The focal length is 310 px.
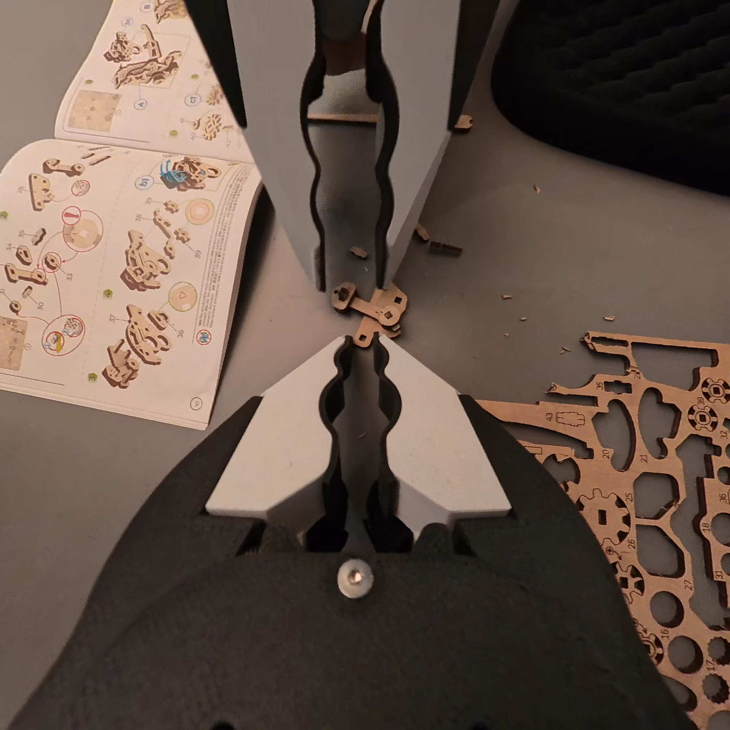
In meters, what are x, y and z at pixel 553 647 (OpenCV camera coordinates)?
(0.026, 0.040, 0.043)

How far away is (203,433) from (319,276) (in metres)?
0.095

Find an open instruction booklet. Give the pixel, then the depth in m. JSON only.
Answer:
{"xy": [118, 256], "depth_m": 0.158}

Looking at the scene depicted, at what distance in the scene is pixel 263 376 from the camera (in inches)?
6.11

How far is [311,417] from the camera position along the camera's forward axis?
0.287 feet

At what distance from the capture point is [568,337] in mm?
151

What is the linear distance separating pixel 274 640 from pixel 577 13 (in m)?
0.287

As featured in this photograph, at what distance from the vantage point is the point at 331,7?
11.3 centimetres

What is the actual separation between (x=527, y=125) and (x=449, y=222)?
0.237ft

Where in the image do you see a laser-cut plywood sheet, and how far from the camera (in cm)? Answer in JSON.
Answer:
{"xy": [632, 454], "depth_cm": 13.8}

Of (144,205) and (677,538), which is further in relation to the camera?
(144,205)

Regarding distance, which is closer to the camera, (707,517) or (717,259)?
(707,517)

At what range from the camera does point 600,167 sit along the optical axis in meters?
0.168

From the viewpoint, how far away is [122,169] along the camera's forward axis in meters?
0.166

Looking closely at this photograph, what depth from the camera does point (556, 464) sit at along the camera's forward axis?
14.1cm

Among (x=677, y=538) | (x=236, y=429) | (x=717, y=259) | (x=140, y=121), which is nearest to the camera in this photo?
(x=236, y=429)

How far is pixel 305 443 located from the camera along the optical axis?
79mm

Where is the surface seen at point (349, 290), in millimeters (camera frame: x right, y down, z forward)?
(-8, -38, 156)

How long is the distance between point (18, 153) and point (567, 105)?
0.299m
